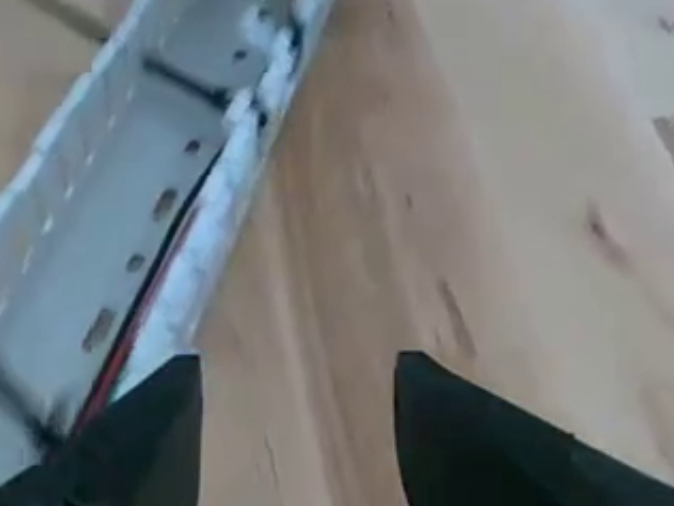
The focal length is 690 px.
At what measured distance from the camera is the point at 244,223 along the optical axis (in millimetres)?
228

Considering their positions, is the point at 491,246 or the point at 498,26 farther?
the point at 498,26

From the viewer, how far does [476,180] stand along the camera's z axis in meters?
0.269

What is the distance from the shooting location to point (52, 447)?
174mm

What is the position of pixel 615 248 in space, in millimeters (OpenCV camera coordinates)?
(100, -2, 270)

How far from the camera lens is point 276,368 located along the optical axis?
205mm

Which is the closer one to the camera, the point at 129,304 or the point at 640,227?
the point at 129,304

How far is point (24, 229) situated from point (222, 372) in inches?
2.95

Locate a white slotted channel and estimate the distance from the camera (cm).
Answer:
(105, 274), 20.4 cm

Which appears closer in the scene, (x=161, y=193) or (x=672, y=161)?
(x=161, y=193)

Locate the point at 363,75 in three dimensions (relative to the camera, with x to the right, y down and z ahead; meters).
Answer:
(0.010, -0.071, 0.281)

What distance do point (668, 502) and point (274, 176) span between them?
189 mm

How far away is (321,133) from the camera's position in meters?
0.259

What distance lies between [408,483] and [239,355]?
110mm

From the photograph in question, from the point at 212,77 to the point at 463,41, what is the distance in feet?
0.385

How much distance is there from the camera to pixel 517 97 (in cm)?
30.0

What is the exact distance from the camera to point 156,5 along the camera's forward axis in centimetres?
25.6

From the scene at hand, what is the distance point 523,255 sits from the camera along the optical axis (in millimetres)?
256
